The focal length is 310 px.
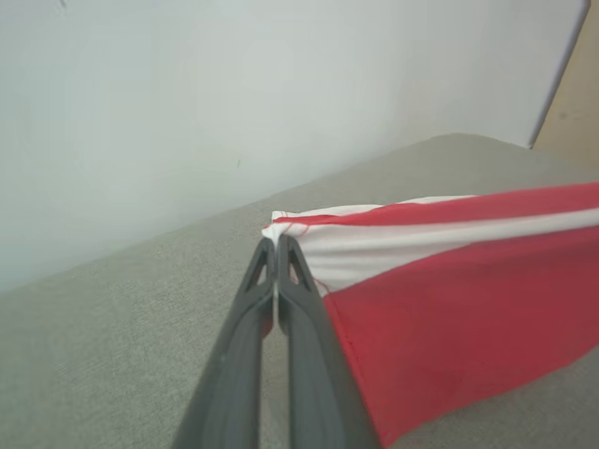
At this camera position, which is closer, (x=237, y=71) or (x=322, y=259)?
(x=322, y=259)

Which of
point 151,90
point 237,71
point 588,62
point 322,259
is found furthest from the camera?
point 588,62

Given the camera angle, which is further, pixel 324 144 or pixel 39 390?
pixel 324 144

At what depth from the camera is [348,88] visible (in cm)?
61.7

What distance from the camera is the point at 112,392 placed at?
190 millimetres

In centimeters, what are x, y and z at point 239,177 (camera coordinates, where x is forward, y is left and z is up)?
(55.6, 11.0, 8.6)

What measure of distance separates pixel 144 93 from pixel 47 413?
1.284 feet

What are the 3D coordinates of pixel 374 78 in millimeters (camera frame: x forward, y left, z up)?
(644, -150, 297)

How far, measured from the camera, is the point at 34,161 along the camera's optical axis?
1.191 feet

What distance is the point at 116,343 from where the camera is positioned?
223 millimetres

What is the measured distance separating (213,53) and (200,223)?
260 millimetres

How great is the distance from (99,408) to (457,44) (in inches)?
36.68

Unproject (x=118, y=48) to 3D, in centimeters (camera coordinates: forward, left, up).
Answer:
(37.2, 23.2, 22.7)

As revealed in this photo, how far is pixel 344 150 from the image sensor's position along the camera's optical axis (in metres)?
0.681

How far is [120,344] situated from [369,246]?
0.695 feet

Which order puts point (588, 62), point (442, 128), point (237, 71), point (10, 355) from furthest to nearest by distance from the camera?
1. point (588, 62)
2. point (442, 128)
3. point (237, 71)
4. point (10, 355)

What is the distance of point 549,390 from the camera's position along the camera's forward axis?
20.9 cm

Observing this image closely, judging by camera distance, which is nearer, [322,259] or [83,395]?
[322,259]

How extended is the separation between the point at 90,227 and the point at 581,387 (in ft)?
1.879

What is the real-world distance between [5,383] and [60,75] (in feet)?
1.144

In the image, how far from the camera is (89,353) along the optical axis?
8.44 inches

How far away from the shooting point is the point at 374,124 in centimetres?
70.0

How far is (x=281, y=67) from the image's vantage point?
1.695 ft
